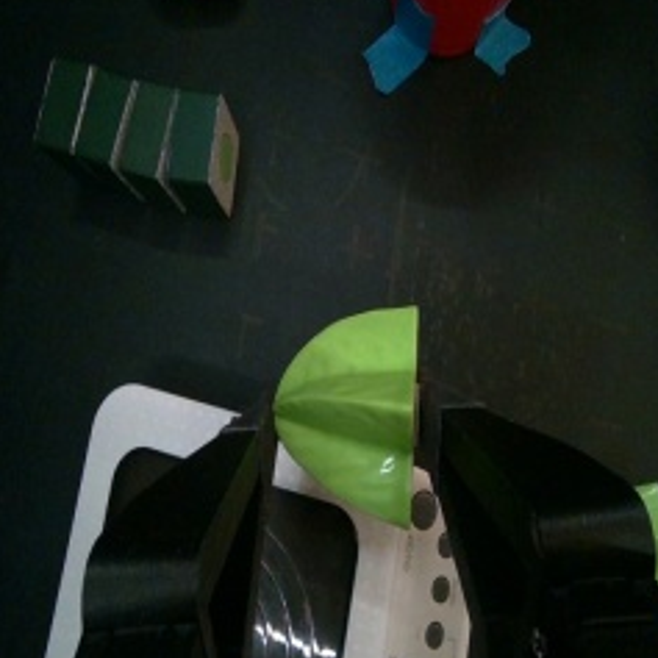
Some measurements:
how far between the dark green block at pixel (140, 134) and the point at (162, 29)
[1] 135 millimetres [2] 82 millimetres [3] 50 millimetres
2
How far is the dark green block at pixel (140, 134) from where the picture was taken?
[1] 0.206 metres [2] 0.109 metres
1
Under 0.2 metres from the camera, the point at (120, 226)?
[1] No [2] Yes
1
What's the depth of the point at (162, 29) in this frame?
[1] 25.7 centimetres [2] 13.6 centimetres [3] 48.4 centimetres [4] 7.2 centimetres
1
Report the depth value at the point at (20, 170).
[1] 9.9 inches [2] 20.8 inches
1
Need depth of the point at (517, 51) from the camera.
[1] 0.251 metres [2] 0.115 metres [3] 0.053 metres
1
